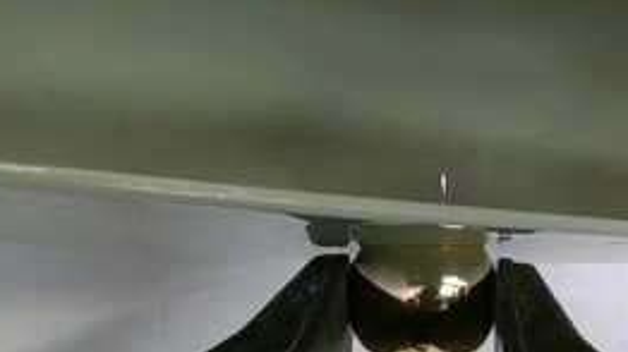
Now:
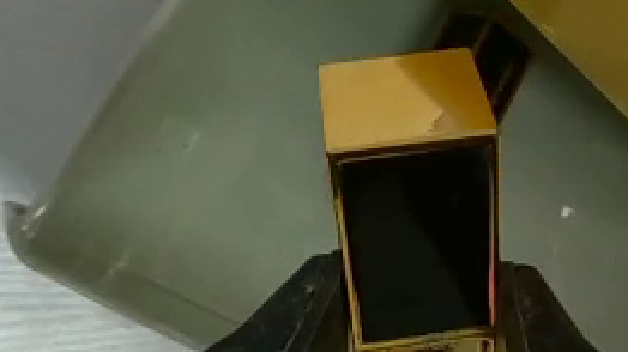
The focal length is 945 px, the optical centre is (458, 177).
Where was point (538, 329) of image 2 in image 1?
on the gripper
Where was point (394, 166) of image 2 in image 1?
moved
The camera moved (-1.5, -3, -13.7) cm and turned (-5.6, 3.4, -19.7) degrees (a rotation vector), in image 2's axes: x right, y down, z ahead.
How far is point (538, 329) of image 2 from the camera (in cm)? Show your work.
In image 1: it moves with the camera, so can't triangulate
Depth by eye ≈ 11.0 cm
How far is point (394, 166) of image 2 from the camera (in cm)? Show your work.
In image 1: it moved, so can't triangulate
Depth by eye ≈ 12.3 cm
